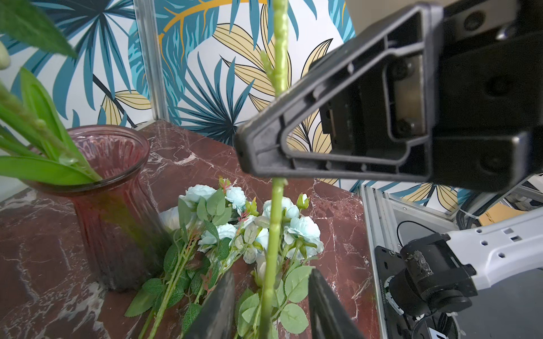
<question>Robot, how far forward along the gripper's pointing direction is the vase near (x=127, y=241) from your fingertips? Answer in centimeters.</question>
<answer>12.1 centimeters</answer>
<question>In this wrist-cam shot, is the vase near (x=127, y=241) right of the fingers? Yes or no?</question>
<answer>no</answer>
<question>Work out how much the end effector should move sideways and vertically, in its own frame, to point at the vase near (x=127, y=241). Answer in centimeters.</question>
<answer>19.0 centimeters left, 10.6 centimeters down</answer>
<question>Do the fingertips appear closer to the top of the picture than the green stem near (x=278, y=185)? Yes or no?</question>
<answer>no</answer>
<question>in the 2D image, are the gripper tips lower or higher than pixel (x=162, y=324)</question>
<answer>higher</answer>
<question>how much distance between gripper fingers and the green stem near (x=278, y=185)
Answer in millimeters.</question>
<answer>51 millimeters</answer>
